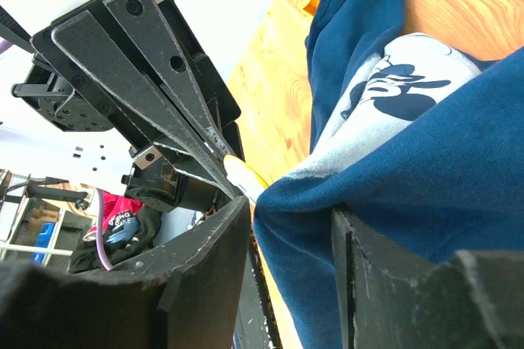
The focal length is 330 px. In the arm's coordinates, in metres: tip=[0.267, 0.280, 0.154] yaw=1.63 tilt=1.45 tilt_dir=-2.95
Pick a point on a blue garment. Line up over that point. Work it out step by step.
Blue garment: at (487, 171)
Going straight down, the gripper lands at: (446, 254)
Error right in the image ≈ 0.077 m
Error up in the image ≈ -0.006 m, ignoring height (the point only appears above the landing spot because of the viewpoint)
Image right, in the arm's axes = (cos(yaw), sin(yaw)) = (cos(1.63), sin(1.63)) = (-0.059, 0.998)
Image up, in the arm's axes = (-sin(yaw), cos(yaw)) = (-0.998, -0.059)
Move = error right × image right + error up × image up = 0.077 × (-0.059, 0.998) + (-0.006) × (-0.998, -0.059) = (0.001, 0.077) m
Target = tip + move = (0.267, 0.280) + (0.001, 0.077) = (0.268, 0.357) m
Distance to move = √(0.001² + 0.077²) = 0.077 m
Lined up to begin with (within 0.02 m)? 0.077 ≥ 0.02, so no
